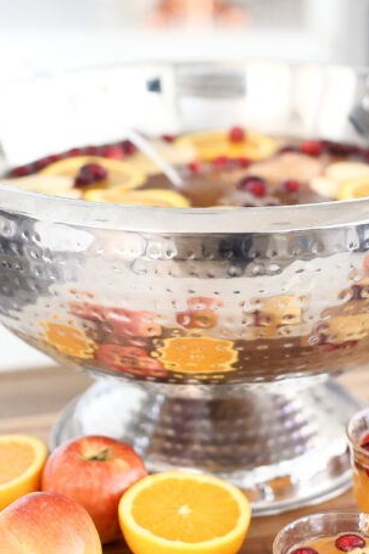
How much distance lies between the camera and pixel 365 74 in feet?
3.74

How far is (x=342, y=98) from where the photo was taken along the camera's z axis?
1.16m

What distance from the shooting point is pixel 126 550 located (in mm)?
839

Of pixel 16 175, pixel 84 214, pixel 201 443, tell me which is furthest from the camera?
pixel 16 175

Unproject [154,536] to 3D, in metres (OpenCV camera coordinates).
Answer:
(-0.02, 0.17, 0.78)

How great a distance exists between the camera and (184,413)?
923 mm

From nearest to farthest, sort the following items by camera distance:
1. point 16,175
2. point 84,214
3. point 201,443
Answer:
point 84,214 → point 201,443 → point 16,175

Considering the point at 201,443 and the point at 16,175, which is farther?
the point at 16,175

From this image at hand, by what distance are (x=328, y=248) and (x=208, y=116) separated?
1.59 ft

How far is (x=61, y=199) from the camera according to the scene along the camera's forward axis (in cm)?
75

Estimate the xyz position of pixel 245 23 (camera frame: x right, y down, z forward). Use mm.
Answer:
(137, -570, 2648)

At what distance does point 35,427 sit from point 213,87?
39 cm

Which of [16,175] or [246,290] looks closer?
[246,290]

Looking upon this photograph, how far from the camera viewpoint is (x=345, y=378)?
109 cm

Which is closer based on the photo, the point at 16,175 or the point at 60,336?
the point at 60,336

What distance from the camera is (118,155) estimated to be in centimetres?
112

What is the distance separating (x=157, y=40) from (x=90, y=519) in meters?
1.96

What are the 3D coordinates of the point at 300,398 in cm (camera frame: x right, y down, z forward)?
(9, 10, 95)

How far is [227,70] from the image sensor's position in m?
1.19

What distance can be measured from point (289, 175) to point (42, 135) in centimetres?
24

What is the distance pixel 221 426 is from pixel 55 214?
252mm

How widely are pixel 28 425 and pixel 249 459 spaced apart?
0.77 ft

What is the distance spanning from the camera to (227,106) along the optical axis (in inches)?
46.9
